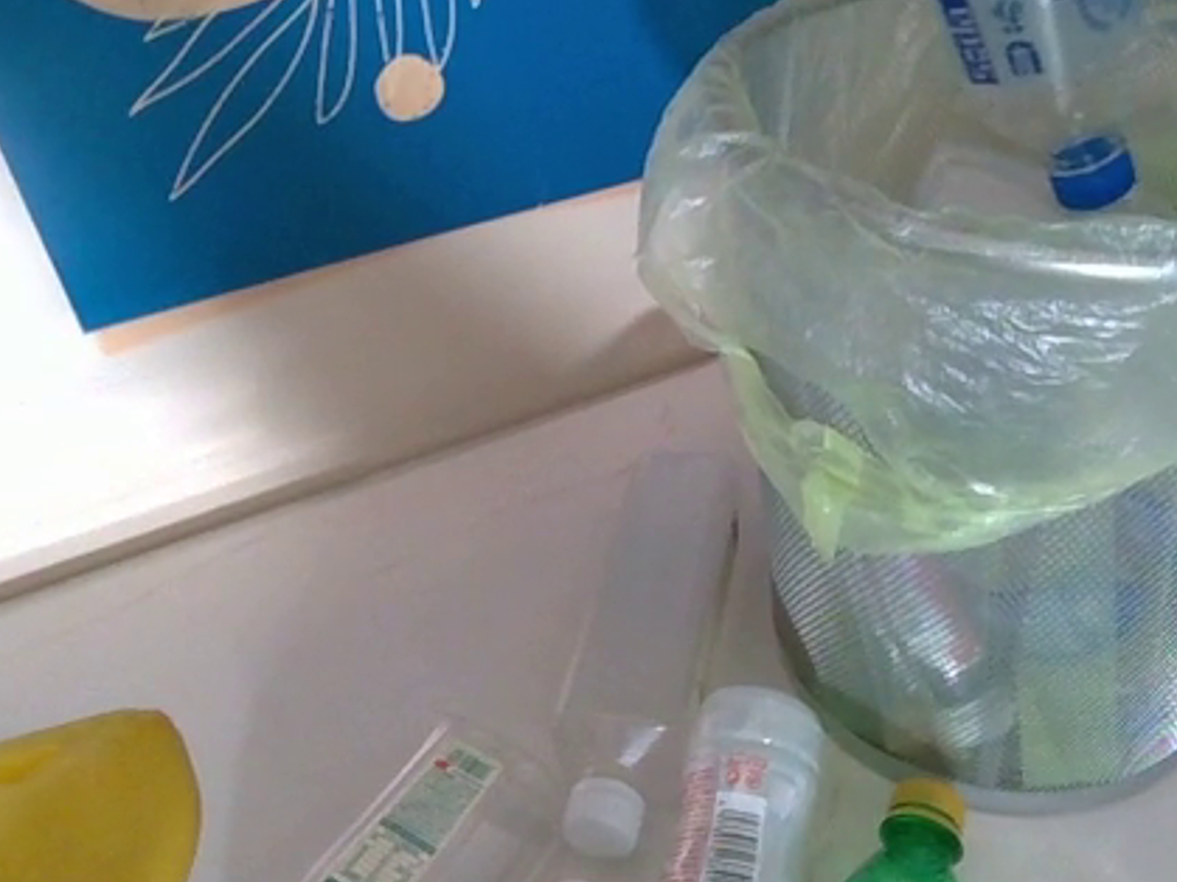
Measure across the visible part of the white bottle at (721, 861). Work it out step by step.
Actual size ~ 4.7 cm
Edge pixels: (673, 854), (801, 873)
Apparent size = sqrt((801 - 673)**2 + (873 - 854)**2) = 129 px
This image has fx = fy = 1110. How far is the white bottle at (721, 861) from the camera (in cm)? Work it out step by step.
Distance from the camera = focal length * actual size / apparent size = 1110 * 4.7 / 129 = 40.4 cm
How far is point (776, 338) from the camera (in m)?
0.323
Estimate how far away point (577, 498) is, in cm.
63.2
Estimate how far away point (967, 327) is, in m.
0.287
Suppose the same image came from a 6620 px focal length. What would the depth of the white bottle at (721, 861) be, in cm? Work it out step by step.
Distance from the camera = focal length * actual size / apparent size = 6620 * 4.7 / 129 = 241.2 cm
